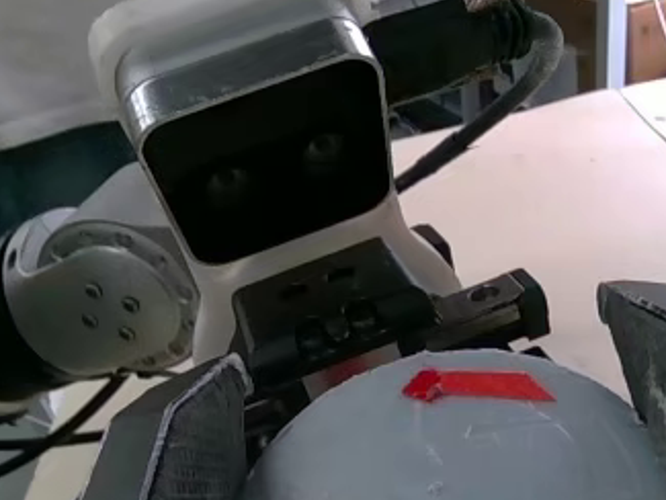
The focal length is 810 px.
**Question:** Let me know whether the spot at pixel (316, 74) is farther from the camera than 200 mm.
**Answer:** no

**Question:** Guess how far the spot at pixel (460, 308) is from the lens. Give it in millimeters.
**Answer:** 161 mm

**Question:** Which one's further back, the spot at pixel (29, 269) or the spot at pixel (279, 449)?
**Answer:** the spot at pixel (29, 269)

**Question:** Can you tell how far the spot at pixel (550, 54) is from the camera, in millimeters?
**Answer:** 182 mm

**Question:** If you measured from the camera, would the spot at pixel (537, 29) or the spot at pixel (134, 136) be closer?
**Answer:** the spot at pixel (134, 136)

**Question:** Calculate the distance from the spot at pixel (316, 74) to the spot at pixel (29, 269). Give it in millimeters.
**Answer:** 159 mm

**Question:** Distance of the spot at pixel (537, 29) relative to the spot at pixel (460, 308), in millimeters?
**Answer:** 65 mm

